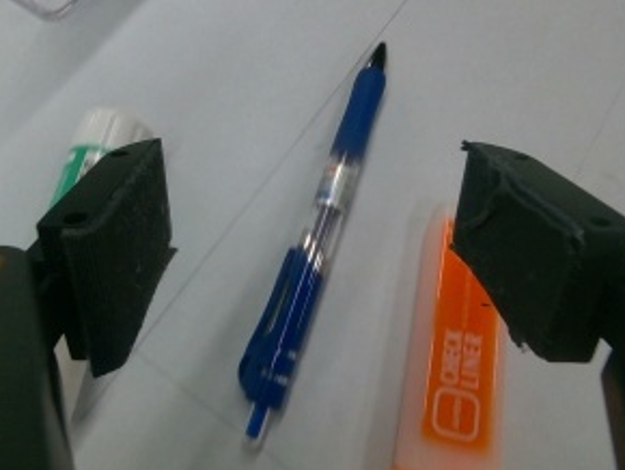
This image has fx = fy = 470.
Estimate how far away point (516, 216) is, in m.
0.086
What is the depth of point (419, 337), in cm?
14.0
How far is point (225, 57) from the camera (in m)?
0.190
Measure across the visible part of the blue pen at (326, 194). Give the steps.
Physical size ~ 14.2 cm
Edges: (246, 430), (374, 53)
Apparent size = sqrt((374 - 246)**2 + (430 - 53)**2) = 398 px
